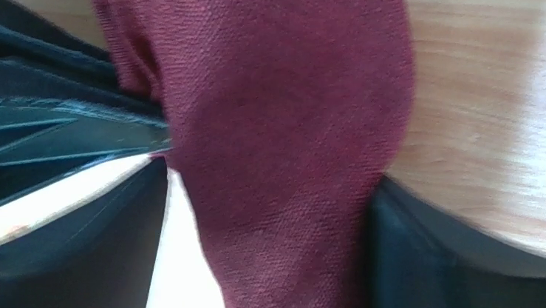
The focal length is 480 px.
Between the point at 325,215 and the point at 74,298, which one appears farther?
the point at 325,215

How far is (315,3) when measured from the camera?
0.107 metres

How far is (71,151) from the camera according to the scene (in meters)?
0.143

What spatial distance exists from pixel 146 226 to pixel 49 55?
2.03 inches

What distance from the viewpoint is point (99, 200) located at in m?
0.107

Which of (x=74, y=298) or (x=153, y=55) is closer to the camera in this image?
(x=74, y=298)

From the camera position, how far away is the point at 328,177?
121 mm

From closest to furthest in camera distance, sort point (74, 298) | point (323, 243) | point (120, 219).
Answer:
point (74, 298) < point (120, 219) < point (323, 243)

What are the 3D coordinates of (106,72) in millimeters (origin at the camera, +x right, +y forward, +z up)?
(-46, 131, 23)

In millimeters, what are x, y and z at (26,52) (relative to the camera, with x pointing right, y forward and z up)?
(-63, 118, 26)

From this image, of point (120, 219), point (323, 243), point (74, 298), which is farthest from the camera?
point (323, 243)

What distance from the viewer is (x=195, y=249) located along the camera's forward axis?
0.192 m

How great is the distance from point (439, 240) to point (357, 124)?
0.042 meters

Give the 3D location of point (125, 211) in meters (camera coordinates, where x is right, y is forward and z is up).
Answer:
(-0.033, 0.107, -0.013)

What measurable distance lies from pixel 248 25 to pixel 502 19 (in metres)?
0.065

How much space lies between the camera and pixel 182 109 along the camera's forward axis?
0.118m

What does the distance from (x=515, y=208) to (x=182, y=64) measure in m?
0.104

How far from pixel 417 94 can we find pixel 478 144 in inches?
0.89

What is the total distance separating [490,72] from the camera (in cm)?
12.6

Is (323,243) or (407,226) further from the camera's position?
(323,243)

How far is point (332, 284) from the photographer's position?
0.417 ft

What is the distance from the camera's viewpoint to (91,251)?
0.087 metres
